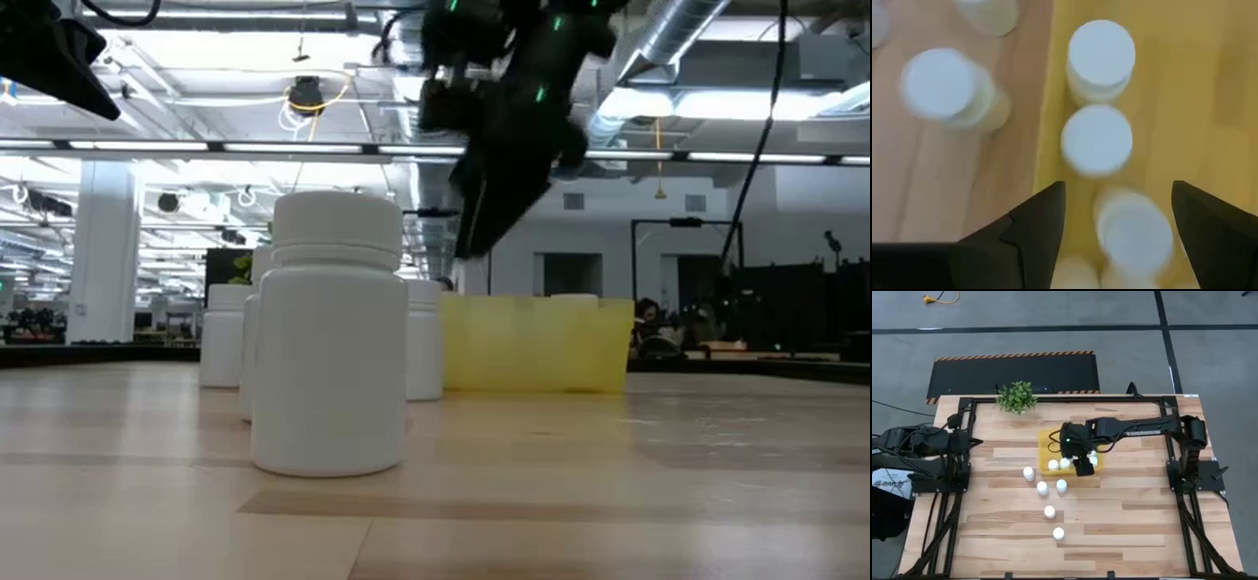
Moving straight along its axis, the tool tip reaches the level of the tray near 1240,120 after 115 mm.
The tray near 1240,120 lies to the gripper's right.
